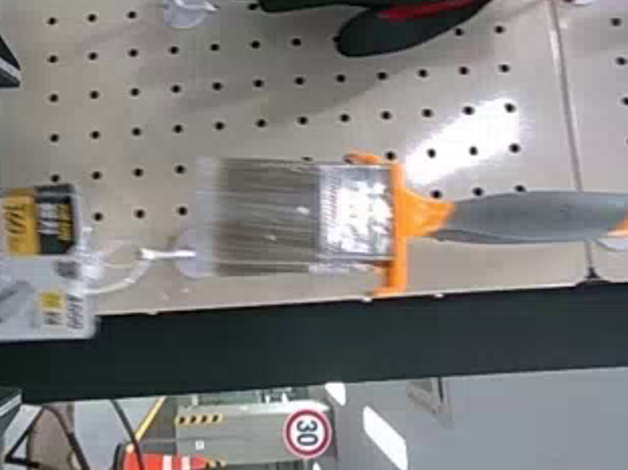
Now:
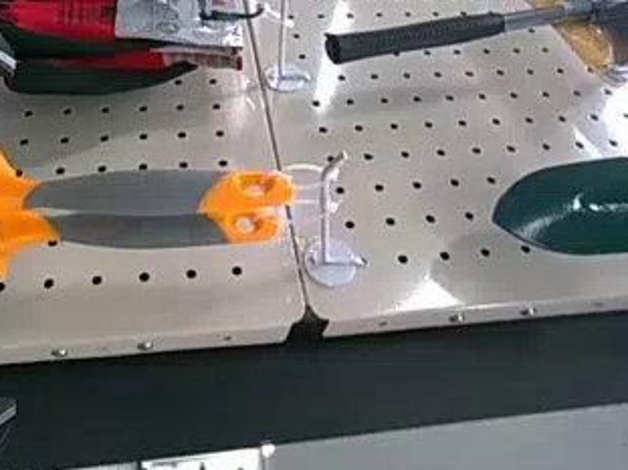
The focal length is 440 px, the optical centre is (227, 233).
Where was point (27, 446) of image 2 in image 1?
[337, 365]
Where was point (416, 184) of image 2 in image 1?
out of view
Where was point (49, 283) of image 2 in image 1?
hidden
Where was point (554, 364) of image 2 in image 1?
out of view
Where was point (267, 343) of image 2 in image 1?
[531, 288]
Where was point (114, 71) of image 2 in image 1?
[433, 15]
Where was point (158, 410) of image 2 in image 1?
[439, 341]
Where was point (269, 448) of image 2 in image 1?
[530, 373]
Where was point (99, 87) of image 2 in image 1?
[421, 39]
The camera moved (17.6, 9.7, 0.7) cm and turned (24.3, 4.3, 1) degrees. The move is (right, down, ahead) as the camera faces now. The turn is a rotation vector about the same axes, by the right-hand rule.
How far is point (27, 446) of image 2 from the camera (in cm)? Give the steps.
Match in image 1: (337, 365)
Lens distortion: small
Corrected for the turn = (337, 365) rotated by (-24.3, -4.3, -1) degrees = (331, 607)
Parallax in x = 331 - 27 = 304 px
Pixels from centre = 331 - 227 = 104 px
Depth = (focal length × move right - pixels from centre × move ahead) / parallax = (440 × 17.6 - 104 × 0.7) / 304 = (7744 - 72.8) / 304 = 7671.2 / 304 = 25.2 cm
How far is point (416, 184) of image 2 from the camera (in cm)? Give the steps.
Match in image 1: out of view, so can't triangulate
Depth ≈ 32.3 cm
